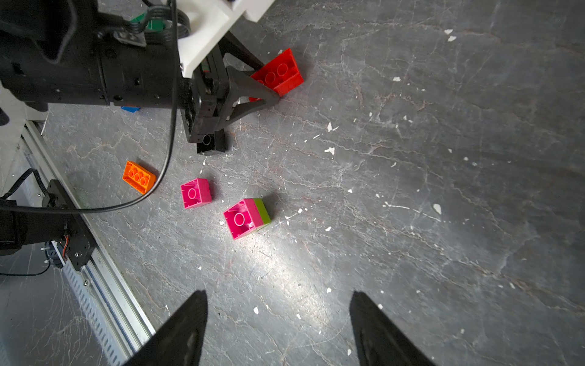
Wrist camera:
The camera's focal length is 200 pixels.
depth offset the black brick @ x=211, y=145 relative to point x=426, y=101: 0.07 m.
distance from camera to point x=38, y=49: 0.12 m.
